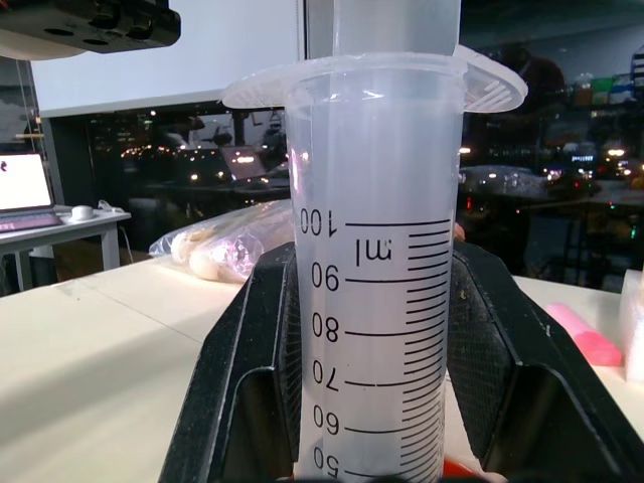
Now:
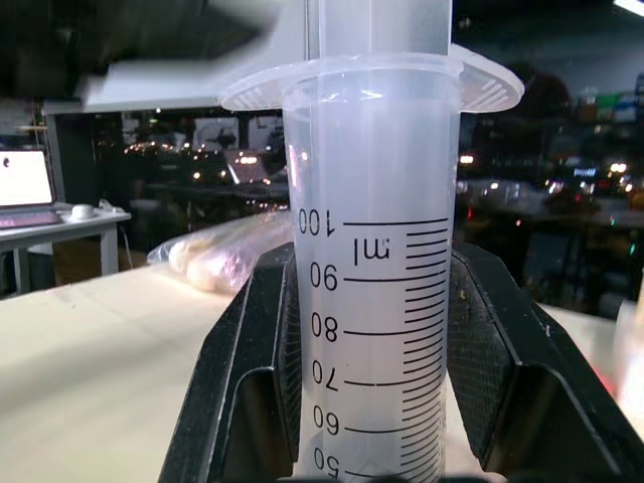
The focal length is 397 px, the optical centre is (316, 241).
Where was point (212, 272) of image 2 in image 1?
[215, 260]
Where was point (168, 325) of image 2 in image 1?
[173, 313]
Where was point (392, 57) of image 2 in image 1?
moved
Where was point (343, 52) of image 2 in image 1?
moved
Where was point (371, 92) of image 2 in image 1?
moved
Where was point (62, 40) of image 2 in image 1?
out of view
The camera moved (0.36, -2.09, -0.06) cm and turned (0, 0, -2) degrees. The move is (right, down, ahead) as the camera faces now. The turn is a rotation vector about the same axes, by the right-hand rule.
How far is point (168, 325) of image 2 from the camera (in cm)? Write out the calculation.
Same point in image 1: (173, 313)
Lens distortion: small
With the camera's turn undone = (173, 313) rotated by (0, 0, 2) degrees = (171, 308)
Disparity in y = 308 - 325 = -17 px
Pixels from centre = 308 - 241 = 67 px
Depth = (focal length * move down - pixels from centre * move ahead) / disparity = (397 * (-2.09) - 67 * (-0.06)) / (-17) = (-829.73 - (-4.02)) / (-17) = -825.71 / (-17) = 48.6 cm
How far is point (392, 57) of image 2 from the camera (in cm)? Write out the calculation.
Same point in image 1: it moved, so can't triangulate
Estimated depth ~ 6.6 cm
